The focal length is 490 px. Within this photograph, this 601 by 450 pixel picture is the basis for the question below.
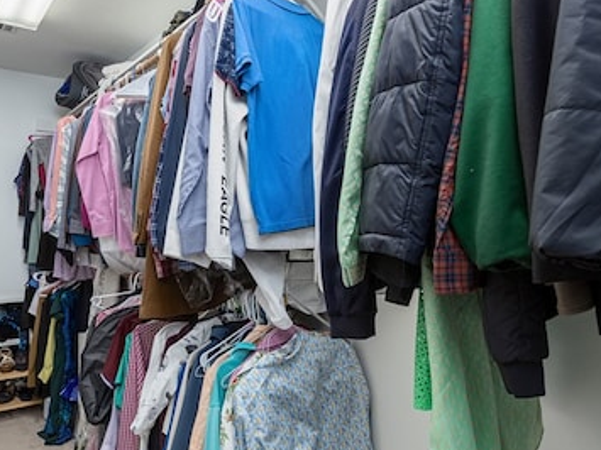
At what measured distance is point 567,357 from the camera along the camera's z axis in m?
1.12

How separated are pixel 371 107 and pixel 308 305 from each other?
870 millimetres

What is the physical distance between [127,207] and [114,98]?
2.02ft

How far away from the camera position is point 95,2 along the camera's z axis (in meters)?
2.51

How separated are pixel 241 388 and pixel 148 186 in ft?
2.21

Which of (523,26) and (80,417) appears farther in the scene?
(80,417)

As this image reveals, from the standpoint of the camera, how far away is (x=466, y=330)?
90 centimetres

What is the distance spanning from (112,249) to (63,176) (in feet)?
1.95

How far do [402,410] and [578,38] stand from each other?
49.7 inches

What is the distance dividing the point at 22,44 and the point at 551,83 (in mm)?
3352

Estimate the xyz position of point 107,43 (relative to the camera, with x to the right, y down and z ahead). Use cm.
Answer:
(-122, -114, 305)

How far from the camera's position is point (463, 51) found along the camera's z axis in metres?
0.66

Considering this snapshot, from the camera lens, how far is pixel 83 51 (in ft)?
10.4

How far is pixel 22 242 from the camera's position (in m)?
3.48

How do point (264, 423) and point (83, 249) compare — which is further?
point (83, 249)

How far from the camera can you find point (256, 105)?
4.05ft

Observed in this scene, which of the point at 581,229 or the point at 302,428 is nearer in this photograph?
the point at 581,229

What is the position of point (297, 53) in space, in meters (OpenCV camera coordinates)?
(-0.01, -0.45, 1.31)

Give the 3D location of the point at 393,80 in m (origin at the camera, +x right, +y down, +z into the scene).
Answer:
(0.12, -0.19, 0.68)

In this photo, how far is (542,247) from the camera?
1.61ft

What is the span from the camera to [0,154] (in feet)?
11.2

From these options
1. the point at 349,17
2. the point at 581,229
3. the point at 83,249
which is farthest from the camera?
the point at 83,249

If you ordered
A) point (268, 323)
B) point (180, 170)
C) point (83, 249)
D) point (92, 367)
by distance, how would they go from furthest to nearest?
point (83, 249) > point (92, 367) > point (268, 323) > point (180, 170)
